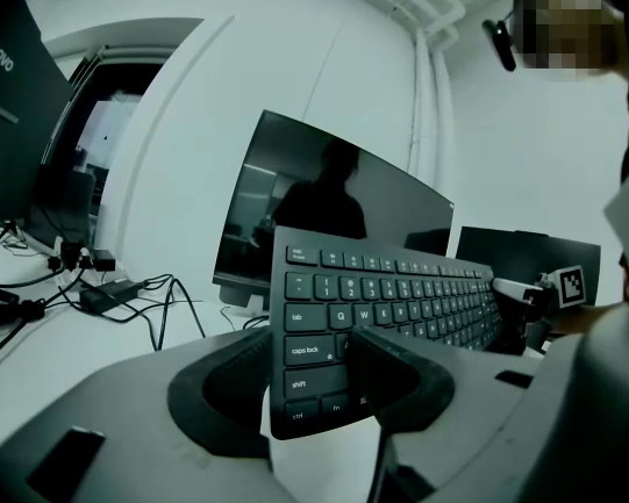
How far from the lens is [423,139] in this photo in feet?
2.028

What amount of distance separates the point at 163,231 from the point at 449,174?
1222 millimetres

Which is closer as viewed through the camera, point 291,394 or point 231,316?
point 291,394

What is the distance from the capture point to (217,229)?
48.1cm

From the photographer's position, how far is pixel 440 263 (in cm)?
13.3

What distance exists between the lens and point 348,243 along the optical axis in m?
0.115

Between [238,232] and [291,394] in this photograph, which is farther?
[238,232]

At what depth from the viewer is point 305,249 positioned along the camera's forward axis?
4.20 inches

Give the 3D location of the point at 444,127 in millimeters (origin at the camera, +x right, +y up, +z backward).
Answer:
(747, 701, -733)

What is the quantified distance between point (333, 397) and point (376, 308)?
2.32 inches

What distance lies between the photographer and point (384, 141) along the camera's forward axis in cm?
66.1

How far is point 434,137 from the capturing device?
30.25 inches

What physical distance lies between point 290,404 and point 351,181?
0.384m

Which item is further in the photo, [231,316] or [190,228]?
[190,228]

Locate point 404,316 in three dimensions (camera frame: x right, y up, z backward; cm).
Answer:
(6.1, -4.5, -10.9)

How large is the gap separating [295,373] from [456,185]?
1.290 meters

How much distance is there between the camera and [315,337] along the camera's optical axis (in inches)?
3.65

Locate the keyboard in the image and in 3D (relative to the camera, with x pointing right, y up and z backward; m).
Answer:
(400, 294), at (0.060, -0.030, -0.114)
